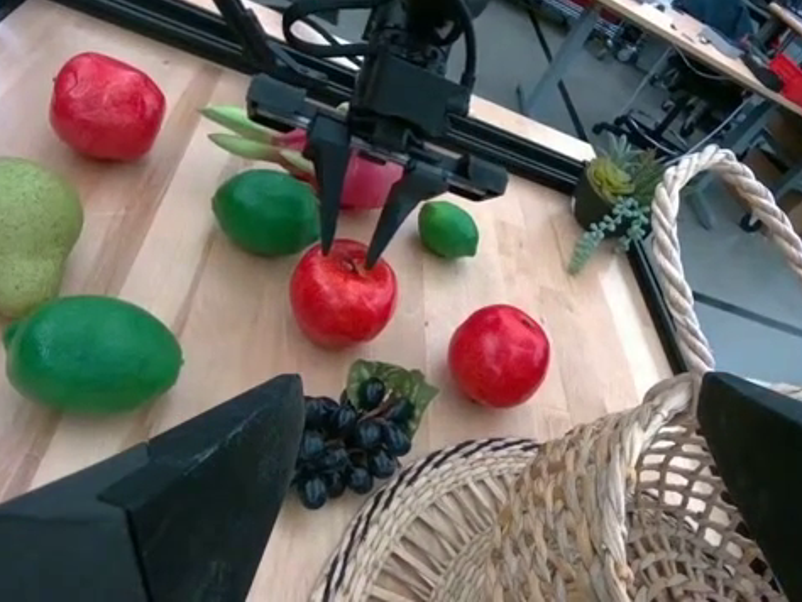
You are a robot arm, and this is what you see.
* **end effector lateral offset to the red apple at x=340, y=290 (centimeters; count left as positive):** 8.5
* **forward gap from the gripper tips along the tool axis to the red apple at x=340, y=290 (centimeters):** 26.1
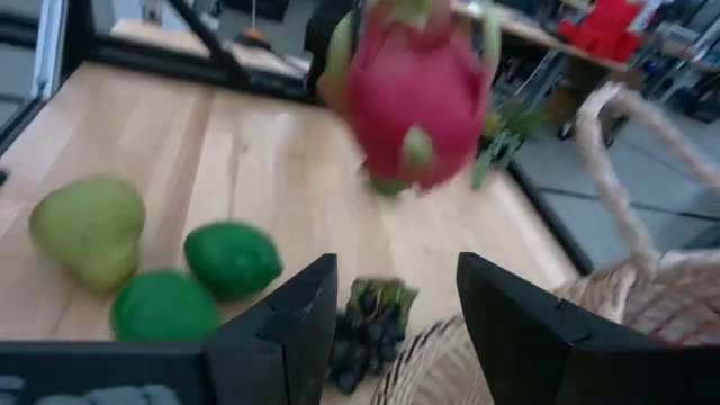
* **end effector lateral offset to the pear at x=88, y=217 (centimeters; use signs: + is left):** 22.2
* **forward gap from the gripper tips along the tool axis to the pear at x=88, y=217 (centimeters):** 16.1
